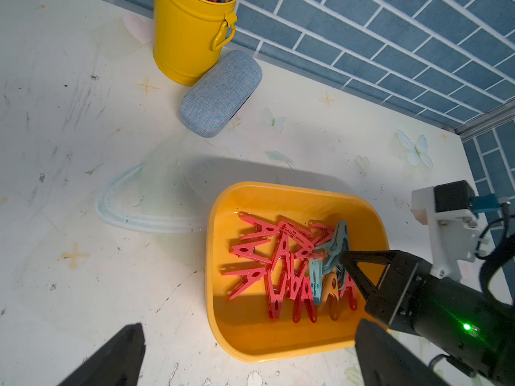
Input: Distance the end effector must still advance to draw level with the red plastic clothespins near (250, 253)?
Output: Something like 16.4 centimetres.
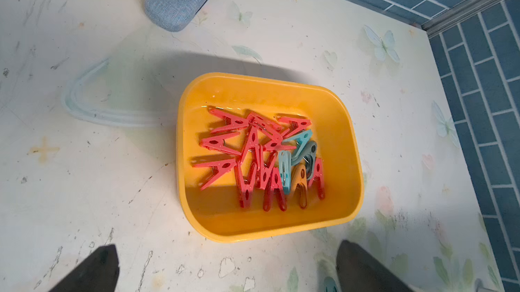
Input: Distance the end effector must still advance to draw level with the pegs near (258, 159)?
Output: Something like 19.5 centimetres.
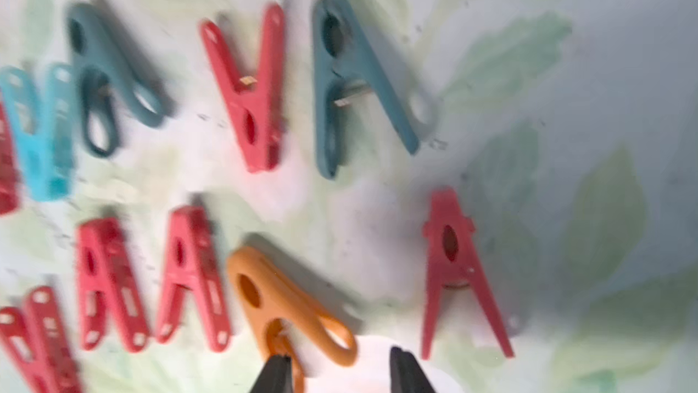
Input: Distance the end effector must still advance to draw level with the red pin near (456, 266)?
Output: Something like 3.4 centimetres.
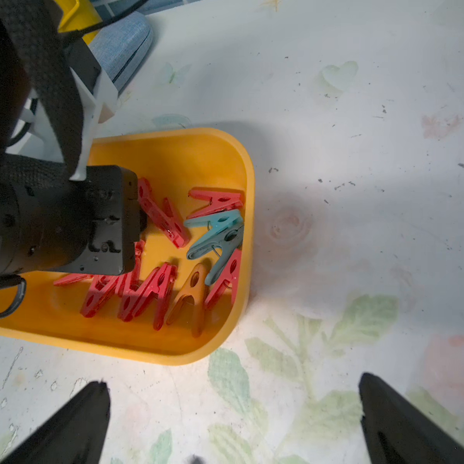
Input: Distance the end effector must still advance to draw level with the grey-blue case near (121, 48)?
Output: Something like 32.3 centimetres.
